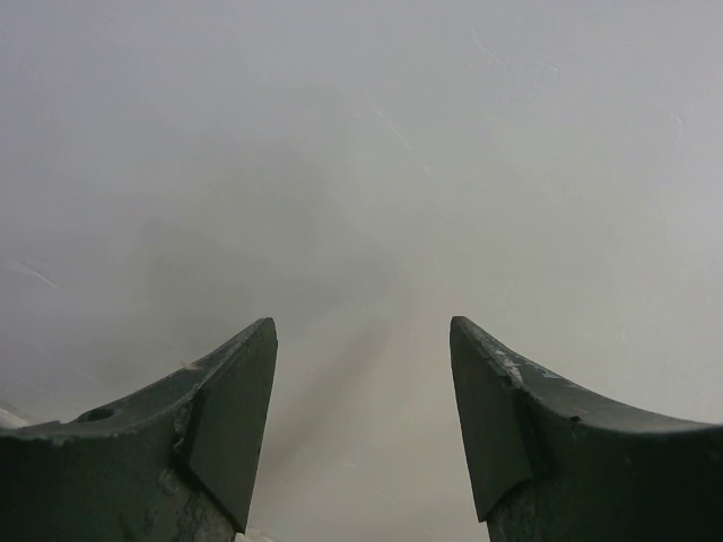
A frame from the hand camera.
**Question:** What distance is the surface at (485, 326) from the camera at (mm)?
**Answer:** Close to 195 millimeters.

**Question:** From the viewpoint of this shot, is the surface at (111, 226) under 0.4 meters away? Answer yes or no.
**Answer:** yes

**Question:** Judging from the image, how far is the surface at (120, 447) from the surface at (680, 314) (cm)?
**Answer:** Around 20.6 centimeters, point to point.

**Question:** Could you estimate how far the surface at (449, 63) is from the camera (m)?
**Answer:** Depth: 0.137 meters.

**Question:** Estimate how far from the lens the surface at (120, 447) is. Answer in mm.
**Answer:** 54 millimeters, roughly.

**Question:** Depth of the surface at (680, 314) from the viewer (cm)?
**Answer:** Roughly 18.2 centimeters.

